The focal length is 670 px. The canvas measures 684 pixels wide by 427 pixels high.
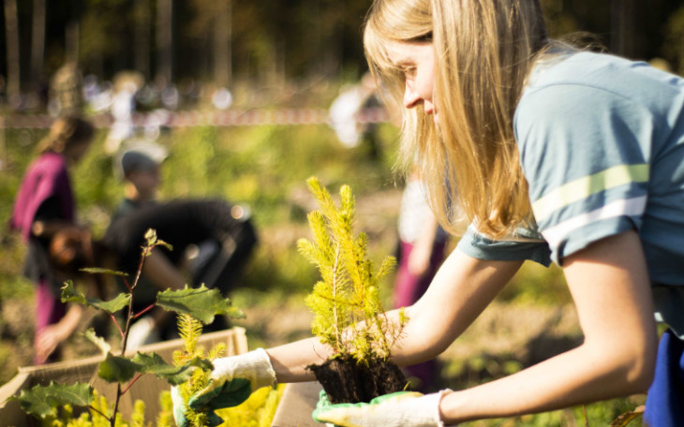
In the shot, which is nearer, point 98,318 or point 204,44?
point 98,318

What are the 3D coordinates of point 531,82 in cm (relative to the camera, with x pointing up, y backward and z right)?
(19, -99, 28)

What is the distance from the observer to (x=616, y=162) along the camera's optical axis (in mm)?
871

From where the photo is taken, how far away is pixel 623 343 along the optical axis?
0.87m

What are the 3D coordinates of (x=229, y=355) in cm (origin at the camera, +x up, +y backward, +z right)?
(-37, -176, -29)

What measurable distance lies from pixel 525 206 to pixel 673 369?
37 centimetres

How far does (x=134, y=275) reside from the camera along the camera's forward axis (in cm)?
334

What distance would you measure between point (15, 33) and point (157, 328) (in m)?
13.0

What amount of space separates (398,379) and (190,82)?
32.2 metres

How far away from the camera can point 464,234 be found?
1.33m

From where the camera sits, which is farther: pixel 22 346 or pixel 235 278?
pixel 22 346

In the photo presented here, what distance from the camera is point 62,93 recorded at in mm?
14448

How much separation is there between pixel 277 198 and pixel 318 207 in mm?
821

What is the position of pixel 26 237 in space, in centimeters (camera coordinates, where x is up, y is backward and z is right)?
(-14, -403, -183)

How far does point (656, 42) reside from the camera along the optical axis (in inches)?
919

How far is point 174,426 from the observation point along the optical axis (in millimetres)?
1632

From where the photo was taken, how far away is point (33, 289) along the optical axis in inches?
237

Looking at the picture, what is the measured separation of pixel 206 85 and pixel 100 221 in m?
19.5

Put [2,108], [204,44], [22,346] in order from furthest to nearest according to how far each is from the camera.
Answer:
[204,44]
[2,108]
[22,346]

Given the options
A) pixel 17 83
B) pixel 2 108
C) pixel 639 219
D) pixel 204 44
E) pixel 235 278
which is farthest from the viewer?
pixel 204 44

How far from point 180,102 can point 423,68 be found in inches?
812

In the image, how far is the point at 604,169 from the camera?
869mm

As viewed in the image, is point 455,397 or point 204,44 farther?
point 204,44
